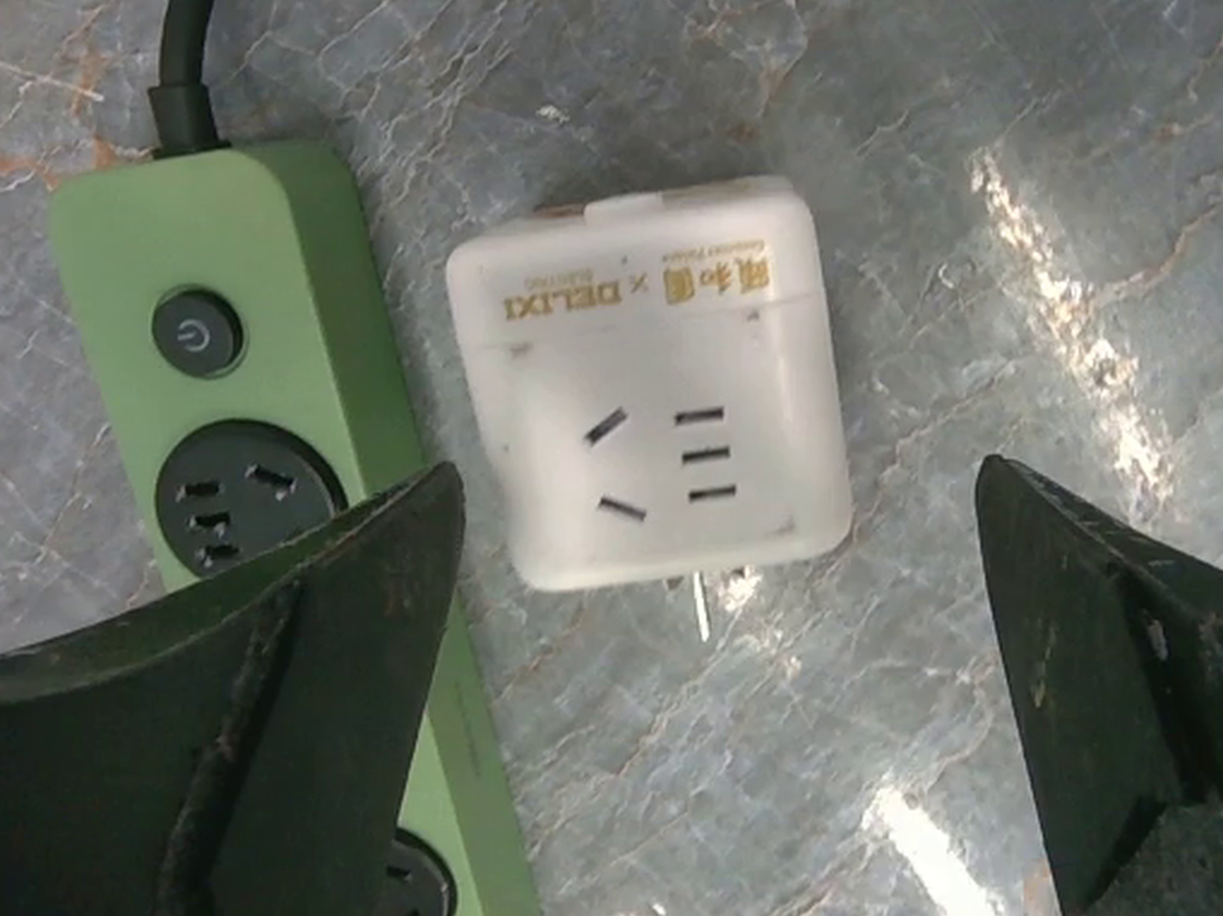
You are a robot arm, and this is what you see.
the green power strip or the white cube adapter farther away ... the green power strip
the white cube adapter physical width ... 2 in
